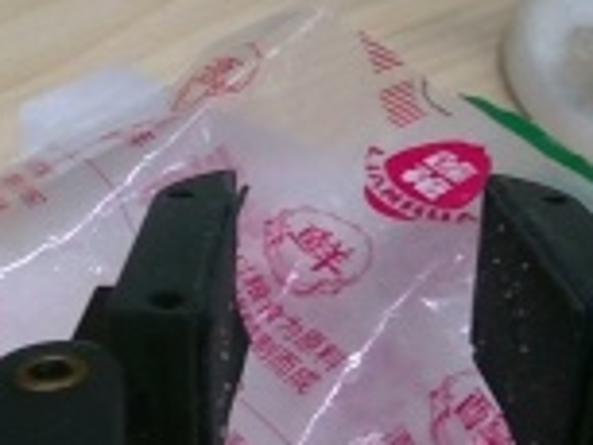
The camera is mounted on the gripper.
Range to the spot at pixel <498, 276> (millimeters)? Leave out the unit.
103
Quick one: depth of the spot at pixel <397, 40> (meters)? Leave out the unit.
0.246
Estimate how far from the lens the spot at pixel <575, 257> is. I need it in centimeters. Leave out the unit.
8.8
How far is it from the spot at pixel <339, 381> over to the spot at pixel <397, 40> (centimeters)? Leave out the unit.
14.0
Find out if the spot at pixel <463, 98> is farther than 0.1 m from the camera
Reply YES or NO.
YES
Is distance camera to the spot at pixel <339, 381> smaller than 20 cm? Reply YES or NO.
YES
